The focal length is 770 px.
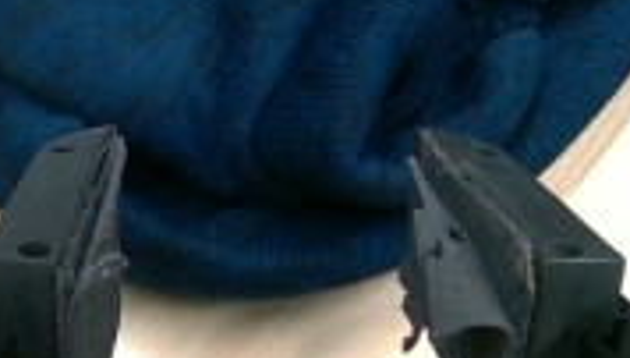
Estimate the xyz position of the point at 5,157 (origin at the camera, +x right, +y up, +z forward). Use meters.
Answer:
(-0.064, 0.004, 0.151)

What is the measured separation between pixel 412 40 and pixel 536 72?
0.032 meters

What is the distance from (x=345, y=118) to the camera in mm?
138

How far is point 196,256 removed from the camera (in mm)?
143

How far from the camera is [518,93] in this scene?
0.163m

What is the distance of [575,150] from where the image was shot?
0.615ft

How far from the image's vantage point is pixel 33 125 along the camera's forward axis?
149mm

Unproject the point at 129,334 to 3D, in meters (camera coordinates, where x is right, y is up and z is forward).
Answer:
(-0.038, -0.031, 0.152)

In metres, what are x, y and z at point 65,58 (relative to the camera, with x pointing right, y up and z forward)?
(-0.049, 0.024, 0.146)

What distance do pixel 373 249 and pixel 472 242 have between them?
60 millimetres

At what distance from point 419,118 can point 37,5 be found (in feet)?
0.267

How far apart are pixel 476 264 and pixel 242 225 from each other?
0.225 ft

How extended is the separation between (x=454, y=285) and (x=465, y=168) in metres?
0.015

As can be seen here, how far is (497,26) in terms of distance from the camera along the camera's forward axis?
17.5 centimetres

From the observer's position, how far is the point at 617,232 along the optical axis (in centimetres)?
17.7

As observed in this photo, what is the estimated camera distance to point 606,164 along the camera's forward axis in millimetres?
186

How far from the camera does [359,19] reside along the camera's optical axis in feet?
0.485
